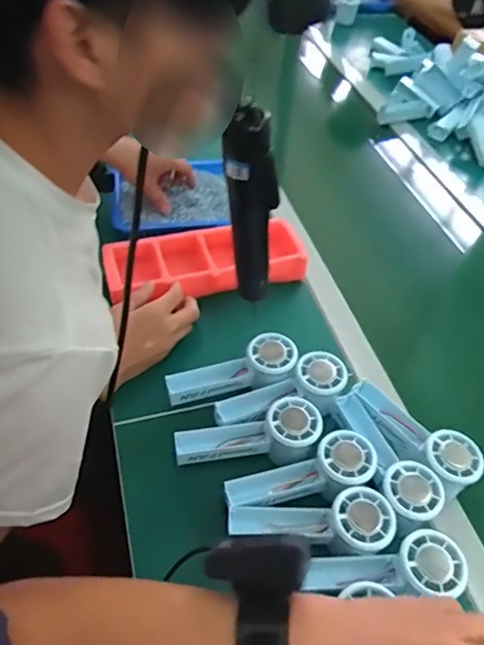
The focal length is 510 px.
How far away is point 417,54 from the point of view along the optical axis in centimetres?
128.2

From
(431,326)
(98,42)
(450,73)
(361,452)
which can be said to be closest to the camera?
(98,42)

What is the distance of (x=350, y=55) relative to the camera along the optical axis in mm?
1586

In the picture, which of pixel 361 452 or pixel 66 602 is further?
pixel 361 452

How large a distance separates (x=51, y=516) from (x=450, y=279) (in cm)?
144.2

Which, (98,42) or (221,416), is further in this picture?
(221,416)

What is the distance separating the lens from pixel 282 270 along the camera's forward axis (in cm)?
71.7

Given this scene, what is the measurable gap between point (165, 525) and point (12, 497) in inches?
7.07

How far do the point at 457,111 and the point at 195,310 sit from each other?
2.740 feet

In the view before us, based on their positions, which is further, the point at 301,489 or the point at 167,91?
the point at 301,489

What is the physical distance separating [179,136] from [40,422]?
0.876 ft

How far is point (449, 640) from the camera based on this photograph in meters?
0.331

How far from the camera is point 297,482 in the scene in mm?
515

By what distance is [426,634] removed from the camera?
0.332 metres

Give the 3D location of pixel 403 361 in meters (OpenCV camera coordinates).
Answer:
(0.604, 0.145, 1.898)

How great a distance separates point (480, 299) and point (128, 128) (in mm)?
1456

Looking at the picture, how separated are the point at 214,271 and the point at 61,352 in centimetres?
34.3

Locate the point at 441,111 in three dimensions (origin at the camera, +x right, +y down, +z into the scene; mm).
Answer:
(437, -461, 1113)

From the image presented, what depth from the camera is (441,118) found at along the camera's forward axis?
43.94 inches

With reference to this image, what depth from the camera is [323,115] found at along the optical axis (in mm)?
1855

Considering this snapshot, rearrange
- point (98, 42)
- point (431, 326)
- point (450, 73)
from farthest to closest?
point (431, 326) > point (450, 73) > point (98, 42)

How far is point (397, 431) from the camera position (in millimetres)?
576

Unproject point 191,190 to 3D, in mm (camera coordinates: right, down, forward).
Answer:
(-83, -218, 839)
